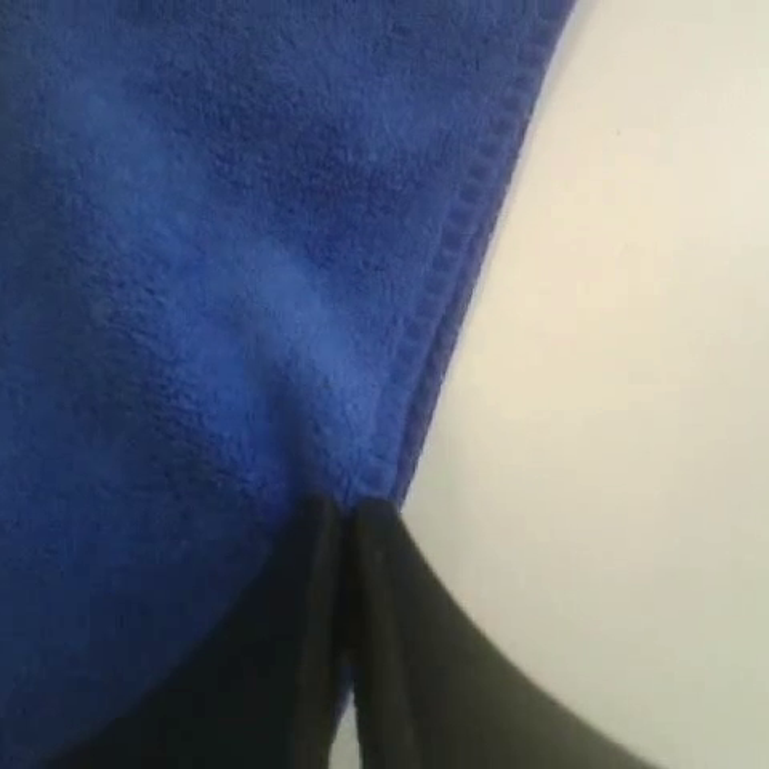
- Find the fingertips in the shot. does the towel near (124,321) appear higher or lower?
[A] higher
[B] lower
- A
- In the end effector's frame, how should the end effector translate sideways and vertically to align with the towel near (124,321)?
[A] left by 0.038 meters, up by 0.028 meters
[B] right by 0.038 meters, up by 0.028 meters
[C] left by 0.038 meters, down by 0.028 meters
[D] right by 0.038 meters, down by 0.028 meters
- A
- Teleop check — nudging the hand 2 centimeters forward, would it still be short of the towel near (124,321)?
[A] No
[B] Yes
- B
